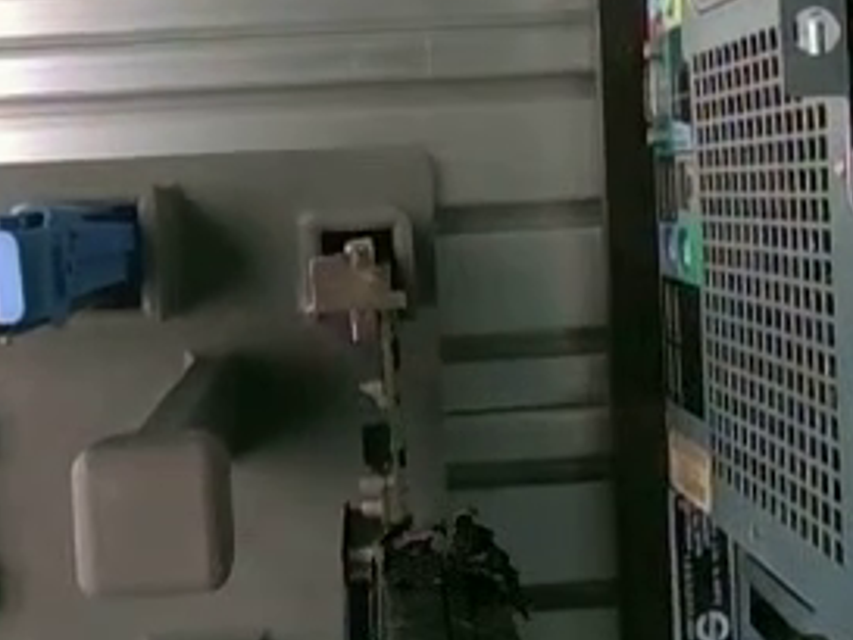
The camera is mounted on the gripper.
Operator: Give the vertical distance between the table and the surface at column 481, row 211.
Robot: The surface at column 481, row 211 is 0.0 centimeters above the table.
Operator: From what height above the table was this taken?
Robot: The camera is 38.0 centimeters above the table.
